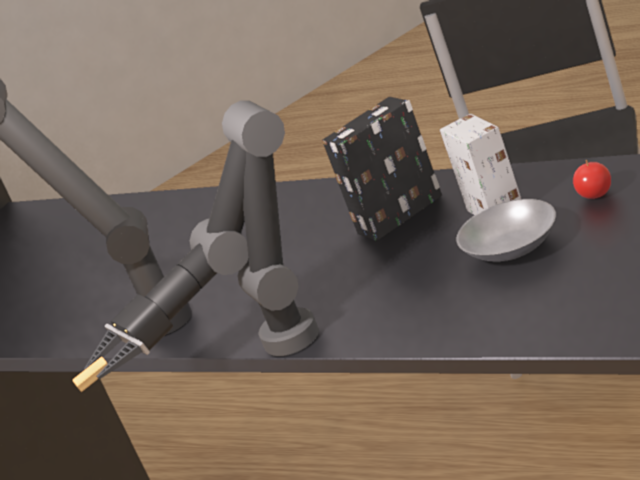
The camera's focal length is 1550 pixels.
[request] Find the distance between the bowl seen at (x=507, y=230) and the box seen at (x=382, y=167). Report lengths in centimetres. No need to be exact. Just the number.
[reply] 25
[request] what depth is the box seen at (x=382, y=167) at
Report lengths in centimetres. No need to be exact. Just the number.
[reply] 267
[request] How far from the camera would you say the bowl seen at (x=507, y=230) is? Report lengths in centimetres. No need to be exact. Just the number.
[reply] 256
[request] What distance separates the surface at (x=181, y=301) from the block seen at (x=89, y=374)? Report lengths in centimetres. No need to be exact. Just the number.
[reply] 18
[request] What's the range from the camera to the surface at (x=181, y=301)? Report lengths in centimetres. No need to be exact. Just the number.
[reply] 240
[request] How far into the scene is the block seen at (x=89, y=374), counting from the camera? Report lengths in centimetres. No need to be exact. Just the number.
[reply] 235
